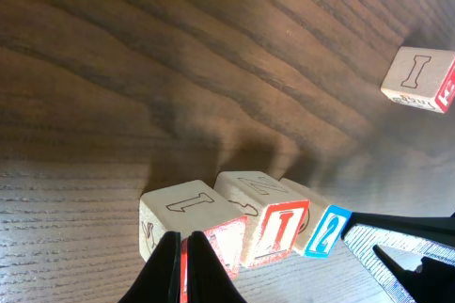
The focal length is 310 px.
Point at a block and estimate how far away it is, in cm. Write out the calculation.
Pixel: (427, 71)
Endpoints: (418, 106), (431, 49)
Apparent size = √((431 − 418)² + (106 − 49)²) = 58 px
Real size ≈ 3.4 cm
Distance from the camera = focal length × real size / apparent size = 310 × 3.4 / 58 = 18.2 cm
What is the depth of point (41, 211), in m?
0.10
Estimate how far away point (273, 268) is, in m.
0.20
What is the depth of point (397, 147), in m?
0.24
